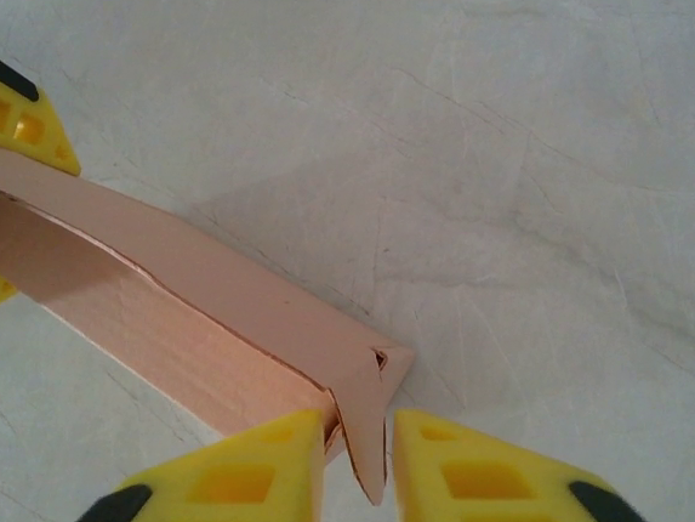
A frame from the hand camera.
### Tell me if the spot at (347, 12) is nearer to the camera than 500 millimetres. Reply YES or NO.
YES

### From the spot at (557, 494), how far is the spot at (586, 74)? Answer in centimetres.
22.5

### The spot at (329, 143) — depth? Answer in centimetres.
25.1

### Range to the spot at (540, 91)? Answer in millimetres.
232

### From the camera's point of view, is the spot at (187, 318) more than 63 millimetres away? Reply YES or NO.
YES

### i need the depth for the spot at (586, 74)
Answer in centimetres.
22.8

